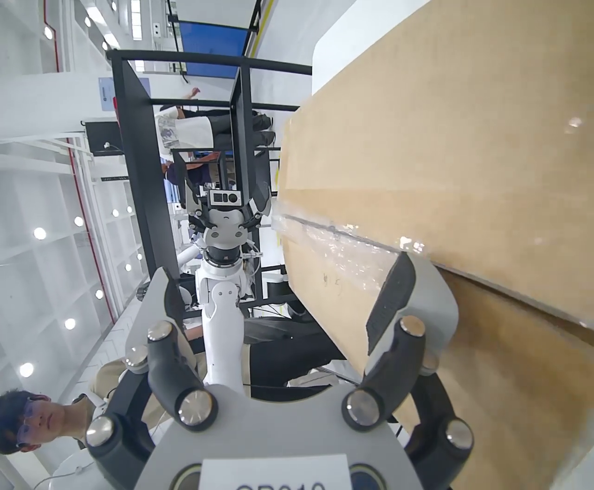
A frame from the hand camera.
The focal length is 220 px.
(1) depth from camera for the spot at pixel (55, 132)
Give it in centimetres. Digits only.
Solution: 275.5
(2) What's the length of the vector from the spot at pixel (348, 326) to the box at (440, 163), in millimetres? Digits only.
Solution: 148
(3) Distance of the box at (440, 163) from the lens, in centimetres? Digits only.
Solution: 9.0
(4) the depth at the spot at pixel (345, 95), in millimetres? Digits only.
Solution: 154
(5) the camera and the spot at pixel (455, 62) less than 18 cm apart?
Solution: yes
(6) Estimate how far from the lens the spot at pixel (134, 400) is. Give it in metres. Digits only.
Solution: 0.065
